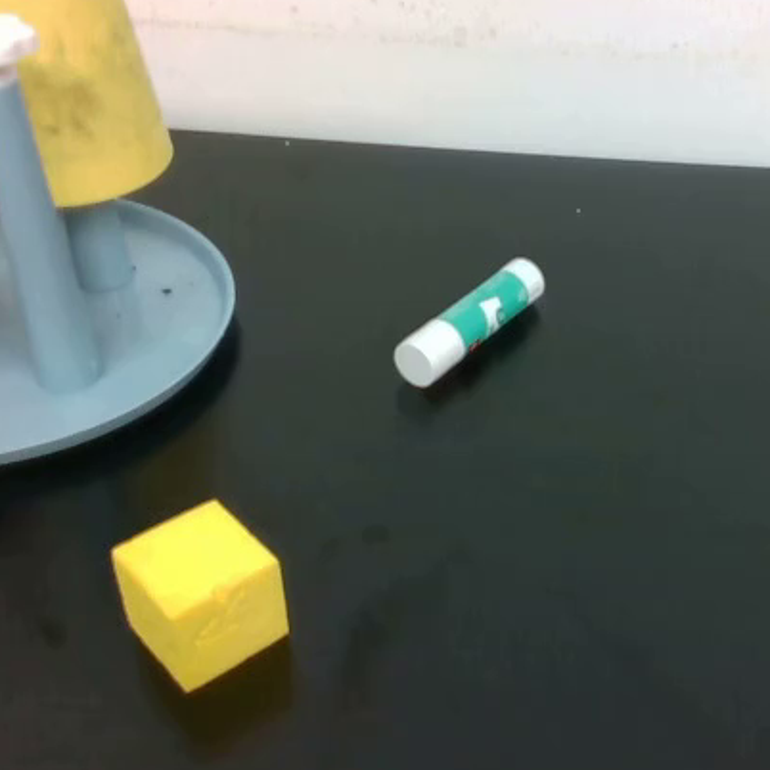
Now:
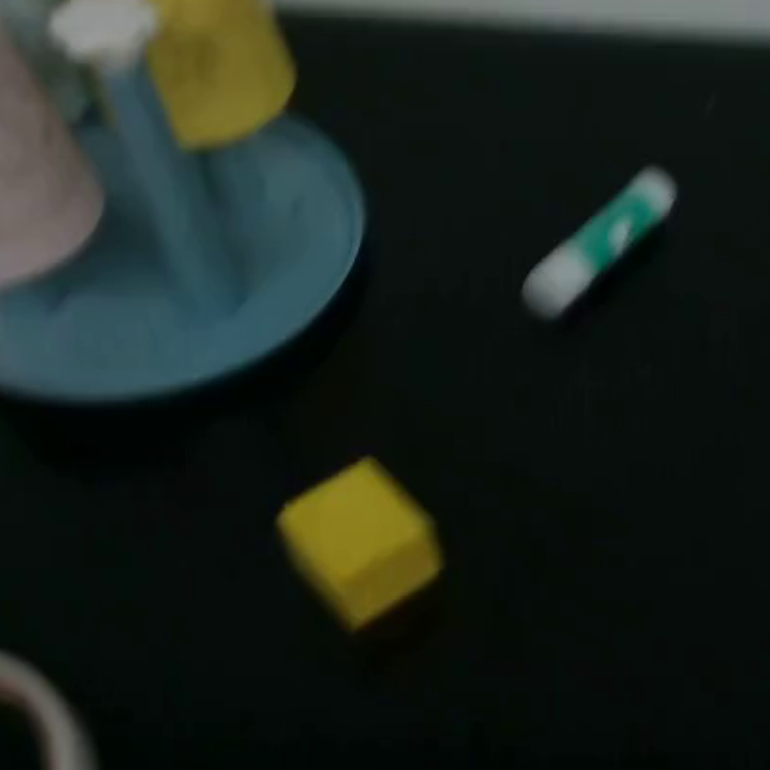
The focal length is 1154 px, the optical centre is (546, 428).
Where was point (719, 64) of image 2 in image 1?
[588, 184]
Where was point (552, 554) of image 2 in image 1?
[418, 599]
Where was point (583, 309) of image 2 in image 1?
[455, 380]
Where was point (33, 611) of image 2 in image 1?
out of view
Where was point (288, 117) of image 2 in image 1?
[162, 224]
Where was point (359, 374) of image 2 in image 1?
[219, 440]
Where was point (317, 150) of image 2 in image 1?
[189, 248]
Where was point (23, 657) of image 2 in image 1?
out of view
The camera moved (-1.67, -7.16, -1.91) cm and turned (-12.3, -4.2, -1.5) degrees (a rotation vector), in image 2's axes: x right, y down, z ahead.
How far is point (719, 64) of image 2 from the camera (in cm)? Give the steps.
Match in image 1: (588, 184)
Lens distortion: small
Corrected for the turn = (588, 184) rotated by (12.3, 4.2, 1.5) degrees = (690, -91)
Disparity in y = -91 - 64 = -155 px
Pixels from centre = -91 - 428 = -519 px
Depth = (focal length * move down - pixels from centre * move ahead) / disparity = (1154 * (-7.16) - (-519) * (-1.91)) / (-155) = (-8262.64 - 991.29) / (-155) = -9253.93 / (-155) = 59.7 cm
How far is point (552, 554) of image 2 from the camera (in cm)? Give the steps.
Match in image 1: (418, 599)
Lens distortion: small
Corrected for the turn = (418, 599) rotated by (12.3, 4.2, 1.5) degrees = (503, 347)
Disparity in y = 347 - 554 = -207 px
Pixels from centre = 347 - 428 = -81 px
Depth = (focal length * move down - pixels from centre * move ahead) / disparity = (1154 * (-7.16) - (-81) * (-1.91)) / (-207) = (-8262.64 - 154.71) / (-207) = -8417.35 / (-207) = 40.7 cm
